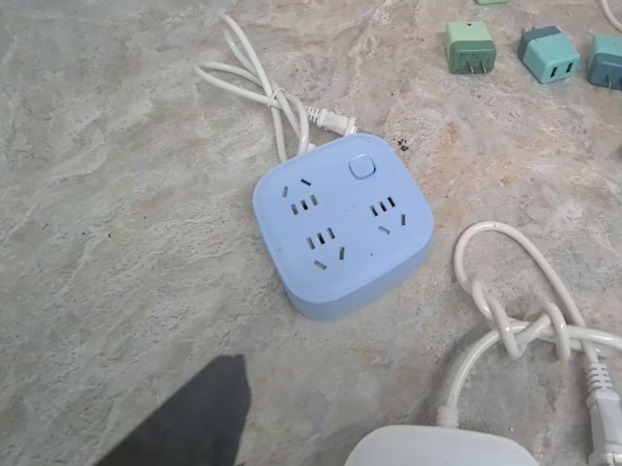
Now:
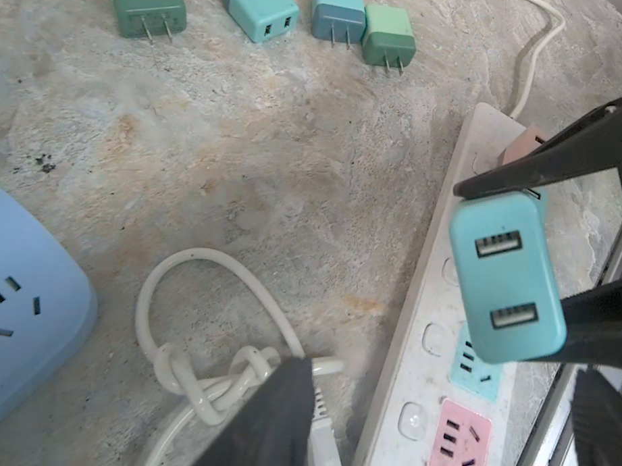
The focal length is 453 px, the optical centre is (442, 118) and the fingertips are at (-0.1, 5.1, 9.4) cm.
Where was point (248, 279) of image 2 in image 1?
[537, 257]
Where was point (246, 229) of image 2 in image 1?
[534, 219]
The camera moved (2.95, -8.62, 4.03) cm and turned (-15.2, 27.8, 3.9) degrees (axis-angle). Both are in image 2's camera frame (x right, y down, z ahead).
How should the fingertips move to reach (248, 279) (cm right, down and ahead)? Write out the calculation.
In image 1: (537, 257)
Lens distortion: small
Corrected for the turn = (537, 257) rotated by (15.2, -27.8, -3.9) degrees = (317, 133)
Parallax in y = 133 - 279 = -146 px
Pixels from centre = 133 - 118 = 15 px
Depth = (focal length × move down - pixels from centre × move ahead) / parallax = (453 × (-8.62) - 15 × 4.03) / (-146) = (-3904.86 - 60.45) / (-146) = -3965.31 / (-146) = 27.2 cm
Right of the camera ≈ -11.5 cm
Down from the camera ≈ 8.9 cm
Offset = (right, down, depth) - fingertips = (-11.5, 8.9, 27.2) - (-0.1, 5.1, 9.4) = (-11.4, 3.8, 17.8) cm
Is that point where the fingertips would close? no
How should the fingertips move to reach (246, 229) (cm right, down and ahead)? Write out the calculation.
In image 1: (534, 219)
Lens distortion: small
Corrected for the turn = (534, 219) rotated by (15.2, -27.8, -3.9) degrees = (311, 97)
Parallax in y = 97 - 229 = -132 px
Pixels from centre = 97 - 118 = -21 px
Depth = (focal length × move down - pixels from centre × move ahead) / parallax = (453 × (-8.62) - (-21) × 4.03) / (-132) = (-3904.86 - (-84.63)) / (-132) = -3820.23 / (-132) = 28.9 cm
Right of the camera ≈ -12.4 cm
Down from the camera ≈ 6.6 cm
Offset = (right, down, depth) - fingertips = (-12.4, 6.6, 28.9) - (-0.1, 5.1, 9.4) = (-12.3, 1.5, 19.5) cm
Is that point where the fingertips would close? no
